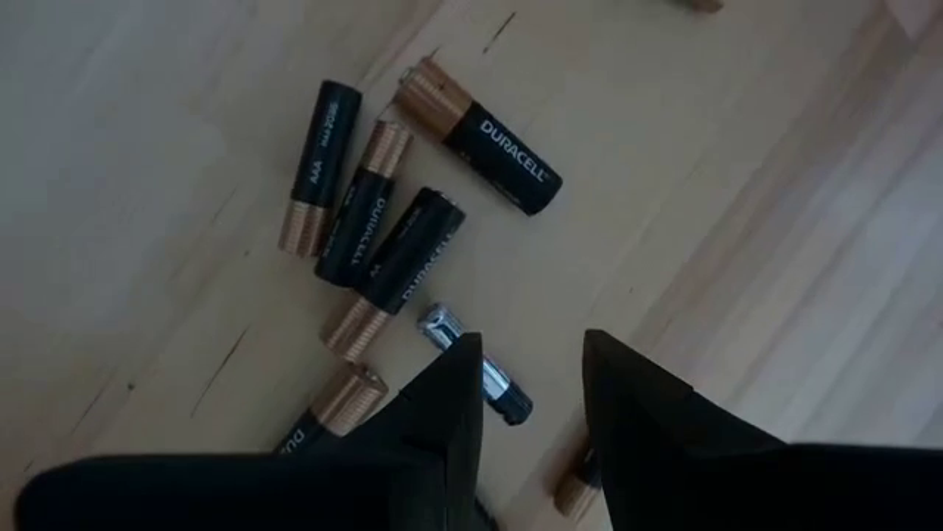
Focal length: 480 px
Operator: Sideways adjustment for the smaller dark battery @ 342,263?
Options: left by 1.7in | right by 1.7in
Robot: left by 1.7in
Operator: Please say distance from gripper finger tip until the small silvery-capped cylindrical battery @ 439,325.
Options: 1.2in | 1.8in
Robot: 1.2in
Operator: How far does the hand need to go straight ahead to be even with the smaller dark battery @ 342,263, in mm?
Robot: 17mm
